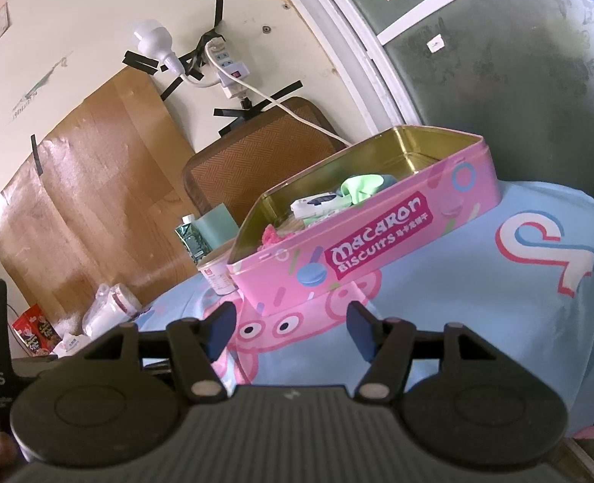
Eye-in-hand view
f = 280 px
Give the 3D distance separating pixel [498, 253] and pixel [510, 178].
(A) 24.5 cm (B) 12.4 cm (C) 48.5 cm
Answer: (A)
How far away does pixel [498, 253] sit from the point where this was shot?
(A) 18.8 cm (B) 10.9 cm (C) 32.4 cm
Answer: (A)
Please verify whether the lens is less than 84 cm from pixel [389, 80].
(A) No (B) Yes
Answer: (B)
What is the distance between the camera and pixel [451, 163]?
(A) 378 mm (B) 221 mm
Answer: (B)
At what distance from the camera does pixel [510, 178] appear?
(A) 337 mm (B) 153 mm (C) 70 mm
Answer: (A)
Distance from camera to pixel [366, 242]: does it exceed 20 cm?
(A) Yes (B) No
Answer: (A)
